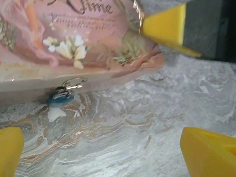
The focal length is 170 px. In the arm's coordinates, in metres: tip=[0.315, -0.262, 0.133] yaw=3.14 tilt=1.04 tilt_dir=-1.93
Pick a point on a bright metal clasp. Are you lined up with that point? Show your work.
Bright metal clasp: at (70, 85)
Where the gripper would land if lowered vertically: (45, 149)
Error right in the image ≈ -0.004 m
Error up in the image ≈ 0.046 m
Image right, in the arm's axes = (cos(yaw), sin(yaw)) = (cos(3.14), sin(3.14)) = (-1.000, 0.002)
Image up, in the arm's axes = (-sin(yaw), cos(yaw)) = (-0.002, -1.000)
Move = error right × image right + error up × image up = -0.004 × (-1.000, 0.002) + 0.046 × (-0.002, -1.000) = (0.004, -0.046) m
Target = tip + move = (0.315, -0.262) + (0.004, -0.046) = (0.319, -0.308) m
Length of the move = √(0.004² + (-0.046)²) = 0.046 m
Lined up (within 0.02 m)? 0.046 ≥ 0.02, so no
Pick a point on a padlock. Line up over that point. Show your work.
Padlock: at (61, 98)
Where the gripper would land if lowered vertically: (45, 149)
Error right in the image ≈ -0.001 m
Error up in the image ≈ 0.045 m
Image right, in the arm's axes = (cos(yaw), sin(yaw)) = (cos(3.14), sin(3.14)) = (-1.000, 0.002)
Image up, in the arm's axes = (-sin(yaw), cos(yaw)) = (-0.002, -1.000)
Move = error right × image right + error up × image up = -0.001 × (-1.000, 0.002) + 0.045 × (-0.002, -1.000) = (0.001, -0.045) m
Target = tip + move = (0.315, -0.262) + (0.001, -0.045) = (0.316, -0.307) m
Length of the move = √(0.001² + (-0.045)²) = 0.045 m
Lined up to begin with (within 0.02 m)? 0.045 ≥ 0.02, so no
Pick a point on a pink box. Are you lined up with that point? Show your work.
Pink box: at (44, 33)
Where the gripper would land if lowered vertically: (45, 149)
Error right in the image ≈ -0.035 m
Error up in the image ≈ 0.078 m
Image right, in the arm's axes = (cos(yaw), sin(yaw)) = (cos(3.14), sin(3.14)) = (-1.000, 0.002)
Image up, in the arm's axes = (-sin(yaw), cos(yaw)) = (-0.002, -1.000)
Move = error right × image right + error up × image up = -0.035 × (-1.000, 0.002) + 0.078 × (-0.002, -1.000) = (0.035, -0.078) m
Target = tip + move = (0.315, -0.262) + (0.035, -0.078) = (0.350, -0.340) m
Length of the move = √(0.035² + (-0.078)²) = 0.085 m
Lined up (within 0.02 m)? 0.085 ≥ 0.02, so no
